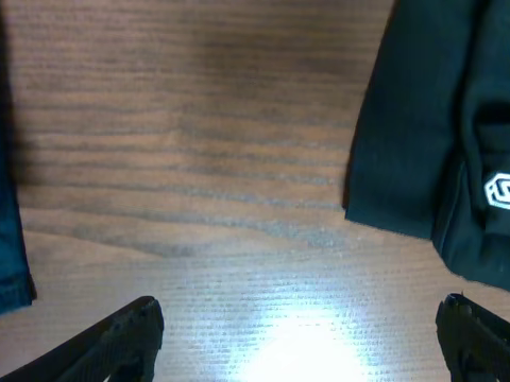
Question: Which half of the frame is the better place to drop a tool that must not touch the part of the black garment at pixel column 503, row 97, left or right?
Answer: left

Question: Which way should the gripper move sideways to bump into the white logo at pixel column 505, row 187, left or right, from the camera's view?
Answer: right

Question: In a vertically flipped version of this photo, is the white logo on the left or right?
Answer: right

